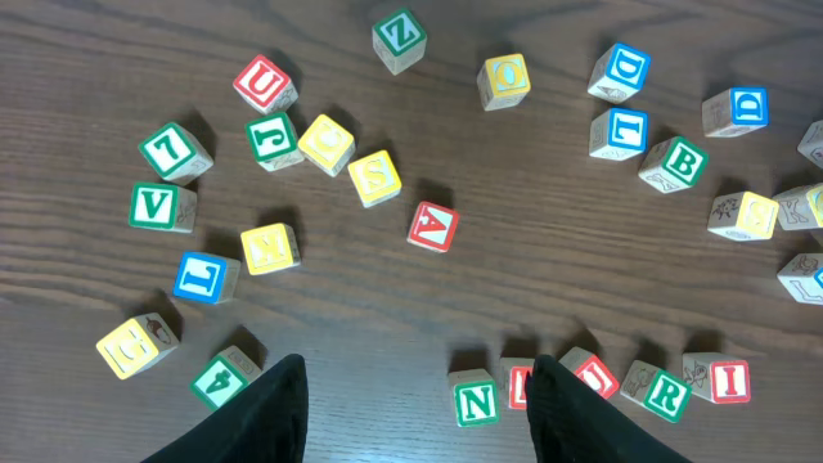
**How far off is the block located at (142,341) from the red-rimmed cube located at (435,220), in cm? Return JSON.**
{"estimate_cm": 21.2}

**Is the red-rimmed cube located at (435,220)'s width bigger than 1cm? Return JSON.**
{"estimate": true}

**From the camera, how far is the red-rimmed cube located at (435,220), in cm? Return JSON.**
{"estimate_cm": 29.6}

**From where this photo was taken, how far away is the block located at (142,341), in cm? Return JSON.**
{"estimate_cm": 27.4}

